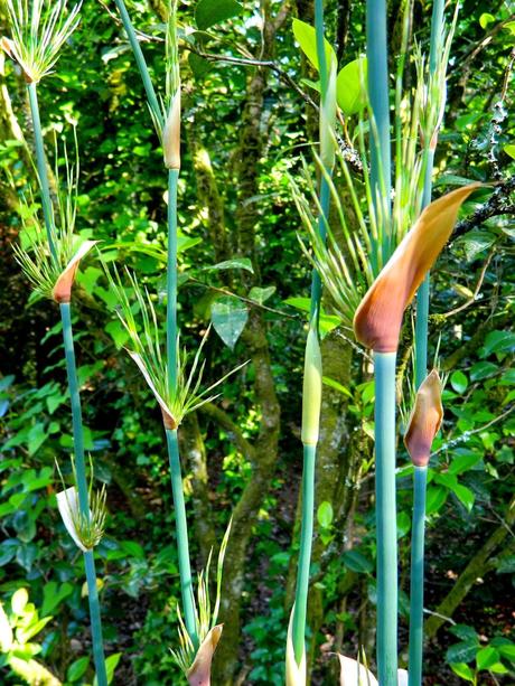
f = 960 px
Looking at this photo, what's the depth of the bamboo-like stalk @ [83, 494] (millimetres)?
~569 millimetres
